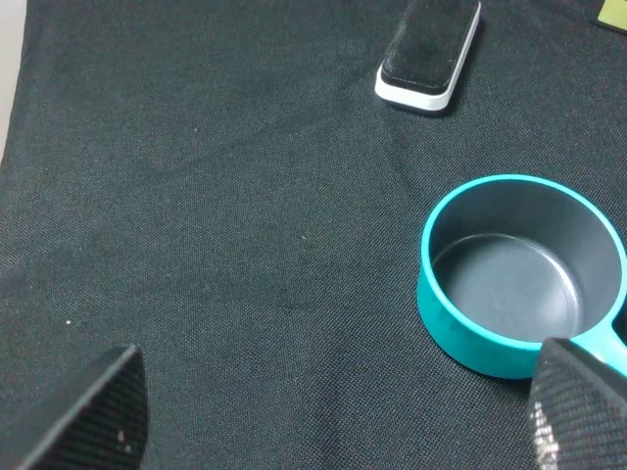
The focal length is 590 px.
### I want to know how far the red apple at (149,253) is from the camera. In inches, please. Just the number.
No red apple visible

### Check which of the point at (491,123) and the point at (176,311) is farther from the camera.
point at (491,123)

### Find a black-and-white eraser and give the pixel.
(428,54)

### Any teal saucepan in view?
Yes

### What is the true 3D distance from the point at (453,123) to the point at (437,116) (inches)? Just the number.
0.5

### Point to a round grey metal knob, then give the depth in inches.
Not in frame

